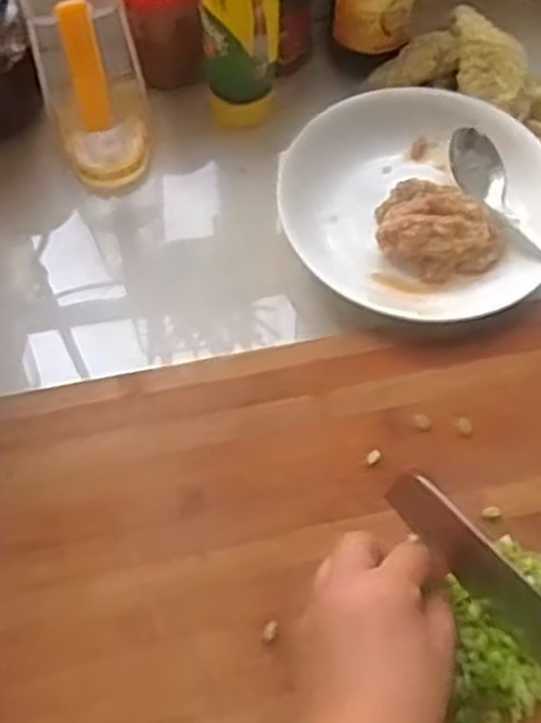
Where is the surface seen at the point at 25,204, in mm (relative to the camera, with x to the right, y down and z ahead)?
(-229, -148, 805)

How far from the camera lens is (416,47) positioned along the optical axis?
26.07 inches

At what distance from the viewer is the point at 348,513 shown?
0.506 meters

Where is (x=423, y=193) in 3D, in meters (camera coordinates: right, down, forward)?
(0.110, -0.120, 0.603)

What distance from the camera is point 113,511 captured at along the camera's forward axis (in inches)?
20.05

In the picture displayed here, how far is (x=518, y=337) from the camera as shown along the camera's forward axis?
56.5 centimetres

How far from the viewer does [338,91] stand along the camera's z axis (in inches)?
28.43

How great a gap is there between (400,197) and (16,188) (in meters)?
0.382

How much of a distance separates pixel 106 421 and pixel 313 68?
0.359 meters

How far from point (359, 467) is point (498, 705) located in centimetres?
14.8

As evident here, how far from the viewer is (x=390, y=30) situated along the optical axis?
0.646 metres

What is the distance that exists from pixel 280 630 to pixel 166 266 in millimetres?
724

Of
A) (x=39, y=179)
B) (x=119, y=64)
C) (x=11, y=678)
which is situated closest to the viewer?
(x=11, y=678)

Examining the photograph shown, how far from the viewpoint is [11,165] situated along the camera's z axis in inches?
31.00

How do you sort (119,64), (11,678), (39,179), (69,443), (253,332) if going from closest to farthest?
1. (11,678)
2. (69,443)
3. (119,64)
4. (39,179)
5. (253,332)

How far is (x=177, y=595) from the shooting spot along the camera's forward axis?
489 millimetres

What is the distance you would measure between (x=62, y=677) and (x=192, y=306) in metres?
0.737

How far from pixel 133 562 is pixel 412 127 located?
38.7 cm

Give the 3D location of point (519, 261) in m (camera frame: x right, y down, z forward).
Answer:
(0.174, -0.070, 0.587)

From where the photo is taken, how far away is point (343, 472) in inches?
20.24

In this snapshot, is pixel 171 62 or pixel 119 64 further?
pixel 171 62

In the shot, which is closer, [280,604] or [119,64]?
[280,604]

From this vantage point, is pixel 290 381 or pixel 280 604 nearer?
pixel 280 604
